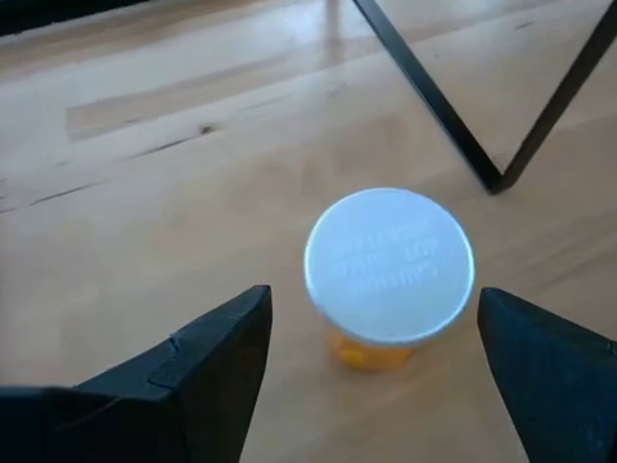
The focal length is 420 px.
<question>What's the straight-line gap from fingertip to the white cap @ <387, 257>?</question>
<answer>0.5in</answer>
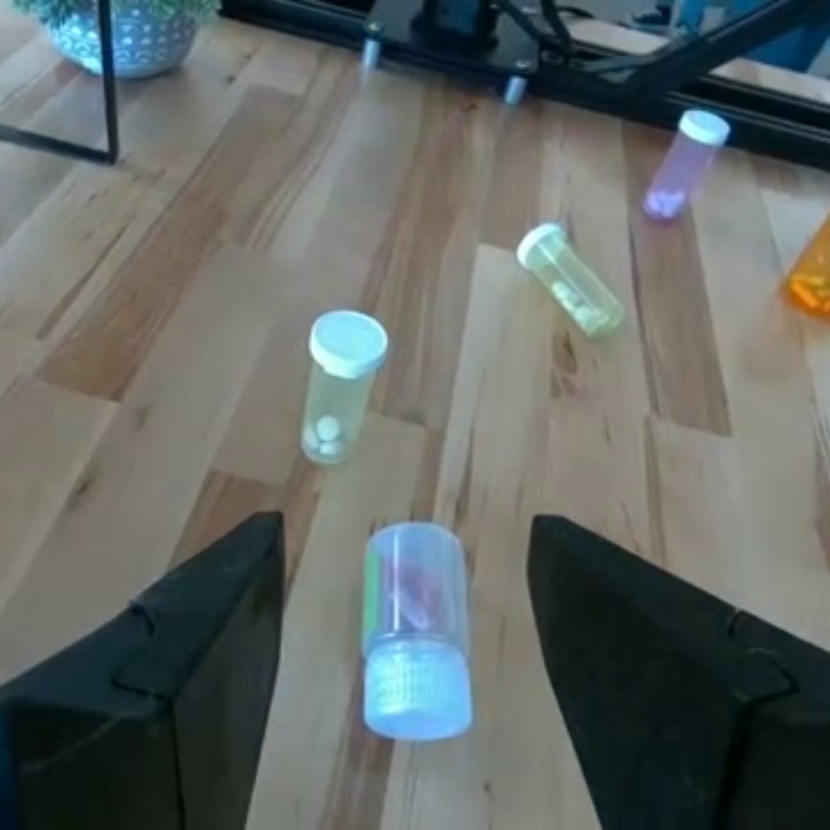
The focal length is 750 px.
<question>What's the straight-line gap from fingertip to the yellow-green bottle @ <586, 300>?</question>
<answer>12.0in</answer>
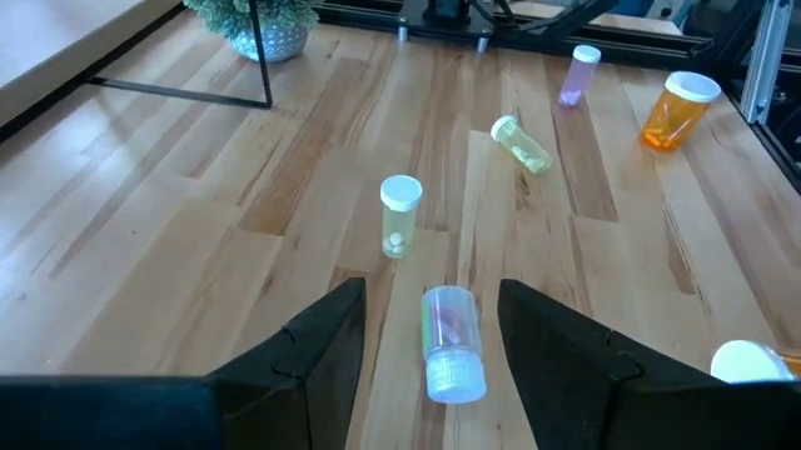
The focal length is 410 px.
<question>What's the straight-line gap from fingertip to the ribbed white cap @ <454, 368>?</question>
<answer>4.9in</answer>
